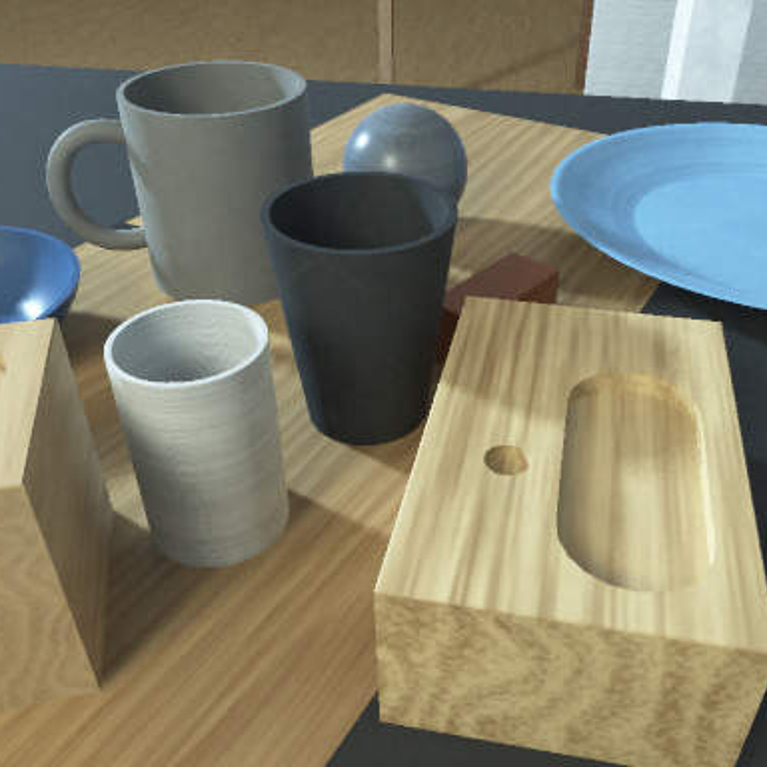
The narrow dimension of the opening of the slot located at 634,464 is 1.5 inches.
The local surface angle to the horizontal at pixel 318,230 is 83 degrees.
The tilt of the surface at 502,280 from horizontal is 0 degrees.
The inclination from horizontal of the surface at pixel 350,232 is 83 degrees.
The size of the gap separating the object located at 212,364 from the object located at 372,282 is 0.8 inches.
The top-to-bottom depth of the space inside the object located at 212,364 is 2.6 inches.
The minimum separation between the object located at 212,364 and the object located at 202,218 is 4.5 inches.
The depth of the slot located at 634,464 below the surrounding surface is 0.3 inches.
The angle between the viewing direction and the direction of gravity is 54 degrees.
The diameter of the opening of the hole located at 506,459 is 0.5 inches.
